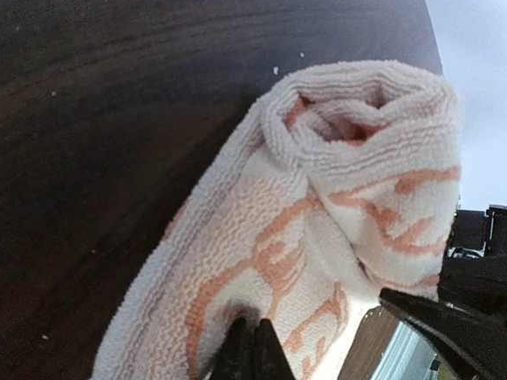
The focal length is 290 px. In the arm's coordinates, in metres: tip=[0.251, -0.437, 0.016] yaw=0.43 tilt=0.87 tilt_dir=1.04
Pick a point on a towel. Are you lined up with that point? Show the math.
Towel: at (322, 207)
Going straight down, the gripper lands at: (236, 323)
Offset right in the picture ≈ 0.014 m
Offset up in the picture ≈ 0.044 m
Picture right, in the arm's axes = (cos(yaw), sin(yaw)) = (cos(0.43), sin(0.43)) = (0.909, 0.417)
Picture up, in the arm's axes = (-sin(yaw), cos(yaw)) = (-0.417, 0.909)
Move = offset right * picture right + offset up * picture up = 0.014 * (0.909, 0.417) + 0.044 * (-0.417, 0.909) = (-0.006, 0.046) m
New position = tip + move = (0.251, -0.437) + (-0.006, 0.046) = (0.245, -0.391) m
Length of the move = sqrt((-0.006)^2 + 0.046^2) = 0.046 m
Lined up (within 0.02 m)? 0.046 >= 0.02, so no
